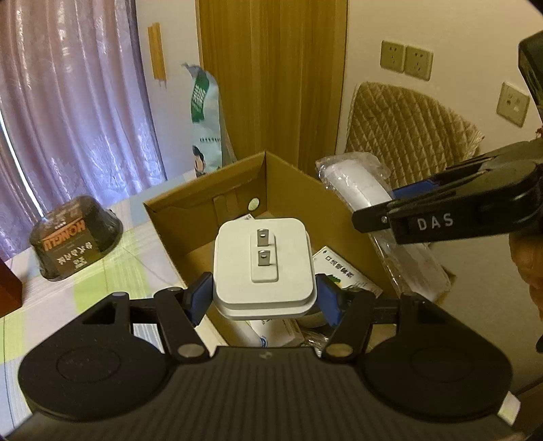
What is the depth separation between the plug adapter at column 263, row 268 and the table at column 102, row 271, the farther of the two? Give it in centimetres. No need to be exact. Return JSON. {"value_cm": 24}
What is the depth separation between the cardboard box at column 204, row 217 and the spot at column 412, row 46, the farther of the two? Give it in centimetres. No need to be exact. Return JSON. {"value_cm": 11}
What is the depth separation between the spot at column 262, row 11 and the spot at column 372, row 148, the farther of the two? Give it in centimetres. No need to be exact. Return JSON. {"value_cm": 25}
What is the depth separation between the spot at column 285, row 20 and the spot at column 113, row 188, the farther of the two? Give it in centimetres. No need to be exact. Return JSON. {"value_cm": 76}
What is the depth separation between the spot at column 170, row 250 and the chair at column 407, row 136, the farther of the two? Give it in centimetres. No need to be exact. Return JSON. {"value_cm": 22}
